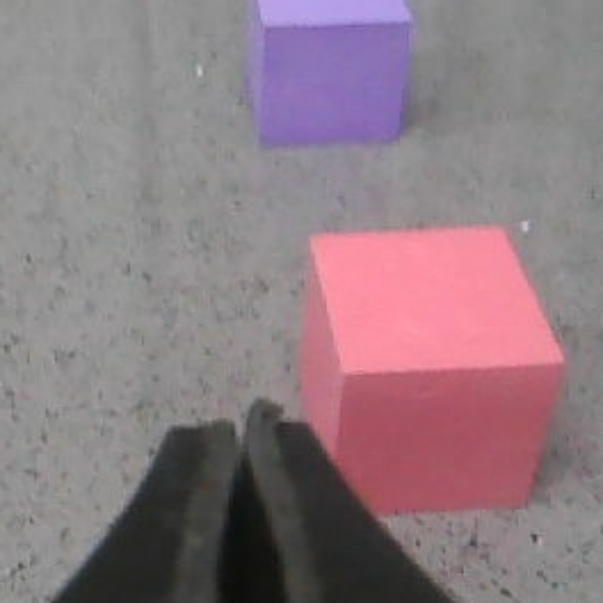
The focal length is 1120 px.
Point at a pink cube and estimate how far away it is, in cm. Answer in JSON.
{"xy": [430, 352], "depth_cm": 29.6}
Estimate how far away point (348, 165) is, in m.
0.471
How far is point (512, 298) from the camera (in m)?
0.314
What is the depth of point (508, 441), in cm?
31.2
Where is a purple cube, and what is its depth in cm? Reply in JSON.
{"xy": [330, 55], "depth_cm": 45.8}
